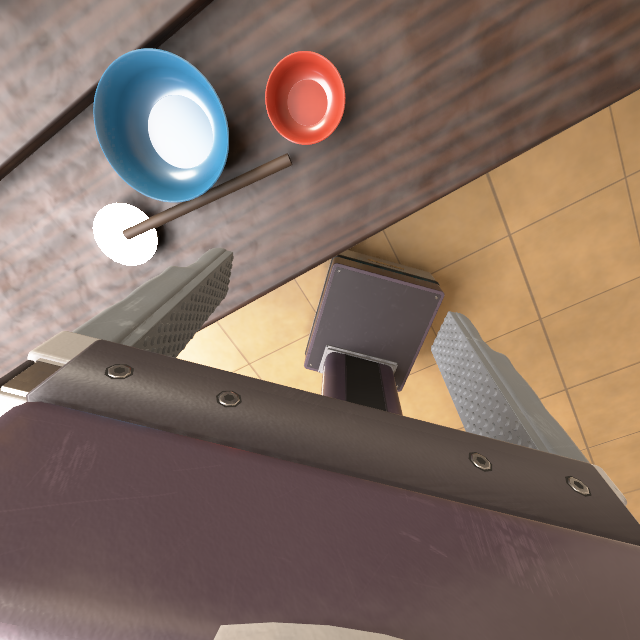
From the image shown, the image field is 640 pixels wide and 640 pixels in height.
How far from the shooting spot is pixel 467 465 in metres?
0.069

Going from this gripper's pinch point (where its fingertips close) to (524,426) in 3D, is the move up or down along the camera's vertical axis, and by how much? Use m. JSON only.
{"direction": "down", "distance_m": 0.040}

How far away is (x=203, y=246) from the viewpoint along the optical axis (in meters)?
0.546

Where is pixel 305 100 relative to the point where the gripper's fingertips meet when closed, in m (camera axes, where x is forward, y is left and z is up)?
(0.266, 0.027, 0.265)

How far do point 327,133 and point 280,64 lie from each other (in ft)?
0.289

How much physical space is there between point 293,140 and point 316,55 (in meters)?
0.090

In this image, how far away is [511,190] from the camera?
50.53 inches

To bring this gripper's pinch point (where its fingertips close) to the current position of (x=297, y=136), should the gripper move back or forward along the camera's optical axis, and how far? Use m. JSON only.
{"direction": "forward", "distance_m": 0.271}

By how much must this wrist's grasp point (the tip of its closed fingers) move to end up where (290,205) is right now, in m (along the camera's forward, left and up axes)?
(0.328, 0.050, 0.154)

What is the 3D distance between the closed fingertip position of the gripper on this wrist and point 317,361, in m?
1.177

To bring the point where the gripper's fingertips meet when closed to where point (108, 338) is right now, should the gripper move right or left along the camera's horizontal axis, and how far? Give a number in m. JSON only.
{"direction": "left", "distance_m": 0.062}

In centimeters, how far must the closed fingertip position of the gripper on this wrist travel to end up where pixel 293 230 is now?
36.8

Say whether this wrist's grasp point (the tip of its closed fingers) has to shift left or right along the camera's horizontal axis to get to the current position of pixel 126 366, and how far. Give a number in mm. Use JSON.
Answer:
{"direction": "left", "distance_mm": 45}

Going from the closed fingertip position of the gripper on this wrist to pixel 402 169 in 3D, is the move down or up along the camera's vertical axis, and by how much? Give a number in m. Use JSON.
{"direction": "up", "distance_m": 0.194}

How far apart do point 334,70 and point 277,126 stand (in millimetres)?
88

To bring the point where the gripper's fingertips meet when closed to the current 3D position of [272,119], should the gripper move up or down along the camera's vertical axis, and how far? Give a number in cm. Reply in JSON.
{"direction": "up", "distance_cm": 23.2}

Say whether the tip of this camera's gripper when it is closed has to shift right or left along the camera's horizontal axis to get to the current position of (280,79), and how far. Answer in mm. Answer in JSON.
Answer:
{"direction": "left", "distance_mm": 56}

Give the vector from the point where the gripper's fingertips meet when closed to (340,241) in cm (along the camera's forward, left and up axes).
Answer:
(34.7, -2.2, 10.7)

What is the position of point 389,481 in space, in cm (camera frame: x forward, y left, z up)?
(6.1, -1.2, -2.7)

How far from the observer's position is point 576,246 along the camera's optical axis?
135.6cm
